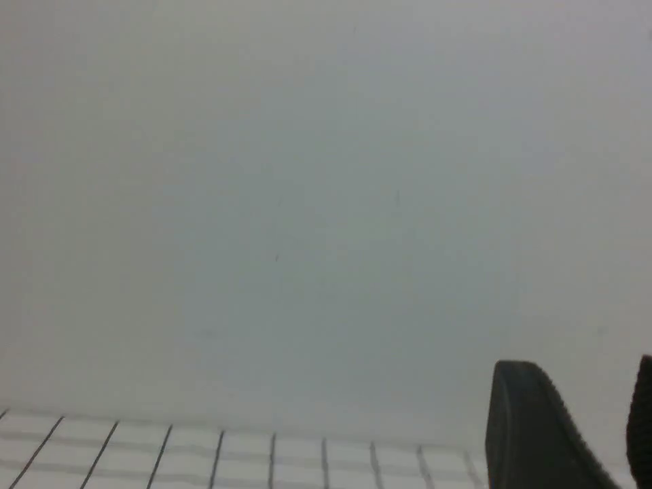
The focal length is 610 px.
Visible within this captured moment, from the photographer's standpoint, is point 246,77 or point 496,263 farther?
point 496,263

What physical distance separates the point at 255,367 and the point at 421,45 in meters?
0.331

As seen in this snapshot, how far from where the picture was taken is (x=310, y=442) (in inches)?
22.17

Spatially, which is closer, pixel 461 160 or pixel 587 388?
pixel 461 160

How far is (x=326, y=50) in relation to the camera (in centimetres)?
51.8

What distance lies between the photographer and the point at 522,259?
0.584 meters

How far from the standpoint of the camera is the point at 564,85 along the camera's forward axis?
53.9cm

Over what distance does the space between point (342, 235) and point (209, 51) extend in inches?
7.65

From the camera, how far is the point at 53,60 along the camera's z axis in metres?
0.509

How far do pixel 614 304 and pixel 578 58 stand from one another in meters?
0.242

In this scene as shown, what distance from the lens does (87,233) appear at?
1.814ft

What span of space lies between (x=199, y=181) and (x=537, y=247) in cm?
32.1

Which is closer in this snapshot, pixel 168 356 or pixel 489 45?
pixel 489 45

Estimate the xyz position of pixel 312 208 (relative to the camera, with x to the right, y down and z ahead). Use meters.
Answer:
(-0.013, -0.033, 0.558)

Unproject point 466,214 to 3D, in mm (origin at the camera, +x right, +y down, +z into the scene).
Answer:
(132, -28, 568)

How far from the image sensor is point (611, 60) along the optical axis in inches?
21.09

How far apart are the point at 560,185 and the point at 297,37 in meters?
0.274

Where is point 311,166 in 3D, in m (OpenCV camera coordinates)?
(-0.013, -0.069, 0.548)

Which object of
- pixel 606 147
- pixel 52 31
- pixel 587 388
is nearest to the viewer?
pixel 52 31

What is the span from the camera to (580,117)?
0.549m

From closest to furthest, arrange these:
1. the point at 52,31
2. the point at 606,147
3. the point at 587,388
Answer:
the point at 52,31 < the point at 606,147 < the point at 587,388

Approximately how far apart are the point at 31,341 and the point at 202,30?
319 mm

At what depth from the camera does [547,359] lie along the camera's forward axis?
0.611 m
